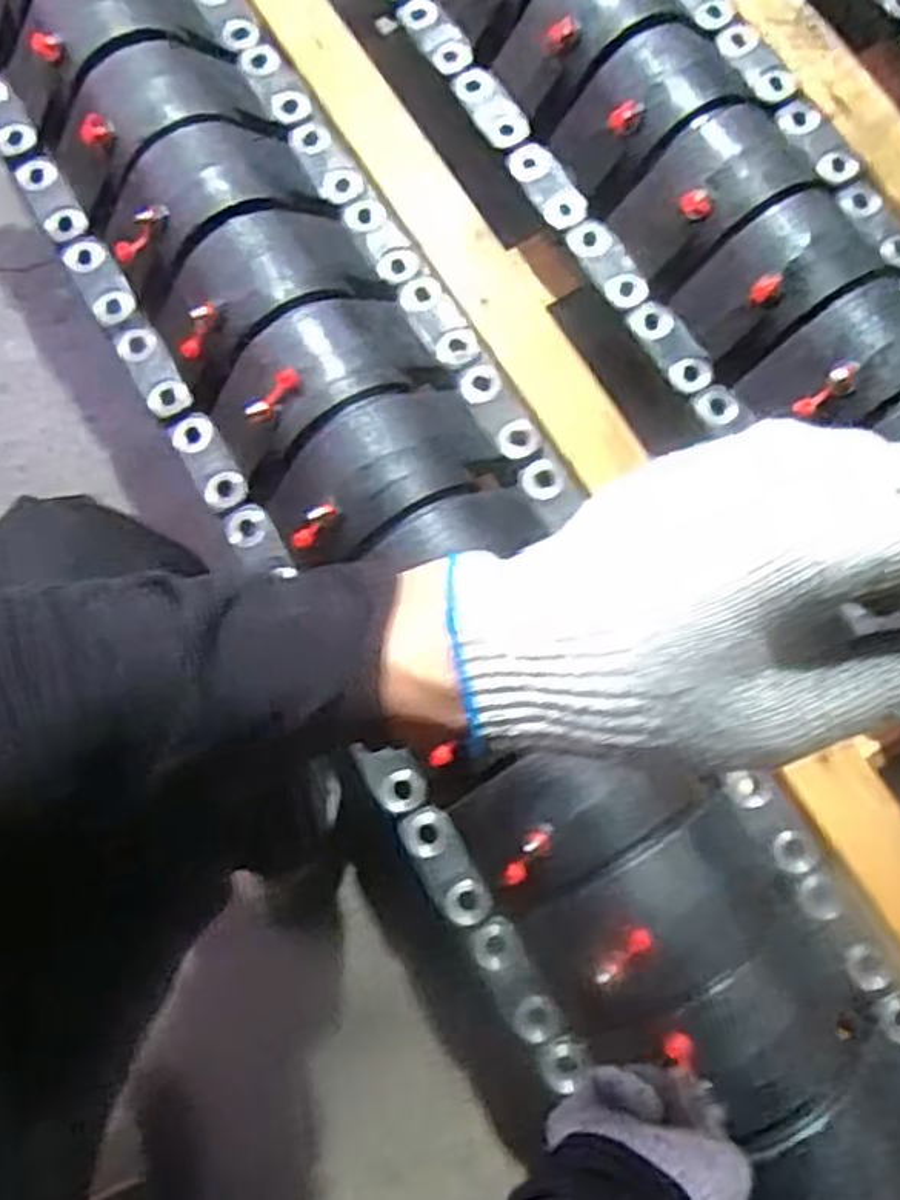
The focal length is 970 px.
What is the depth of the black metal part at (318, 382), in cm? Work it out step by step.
Endpoints: (211, 420), (407, 317)
Real span ≈ 16.7 cm
Apparent span = √((407 - 211)² + (420 - 317)²) = 221 px
Distance = focal length · real span / apparent span = 970 · 16.7 / 221 = 73.3 cm
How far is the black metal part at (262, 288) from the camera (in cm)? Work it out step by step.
Endpoints: (166, 340), (351, 234)
Real span ≈ 16.8 cm
Apparent span = √((351 - 166)² + (340 - 234)²) = 213 px
Distance = focal length · real span / apparent span = 970 · 16.8 / 213 = 76.5 cm
